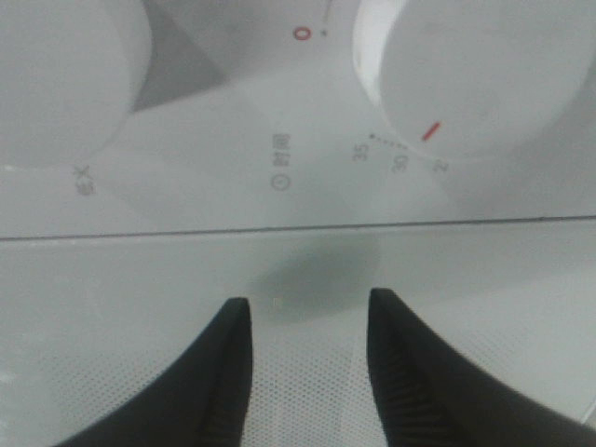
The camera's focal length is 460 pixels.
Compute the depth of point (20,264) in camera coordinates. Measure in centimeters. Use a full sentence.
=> Along the camera's viewing axis, point (20,264) is 11.5 cm out.
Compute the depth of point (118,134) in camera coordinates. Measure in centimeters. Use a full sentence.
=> Along the camera's viewing axis, point (118,134) is 9.7 cm out.
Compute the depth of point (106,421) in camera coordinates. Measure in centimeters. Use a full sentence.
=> Along the camera's viewing axis, point (106,421) is 6.4 cm out.
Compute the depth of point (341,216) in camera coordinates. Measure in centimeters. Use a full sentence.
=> Along the camera's viewing axis, point (341,216) is 11.4 cm out.
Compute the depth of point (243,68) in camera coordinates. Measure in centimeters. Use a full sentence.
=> Along the camera's viewing axis, point (243,68) is 9.1 cm out.
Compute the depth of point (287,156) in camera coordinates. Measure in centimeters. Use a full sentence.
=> Along the camera's viewing axis, point (287,156) is 10.3 cm out.
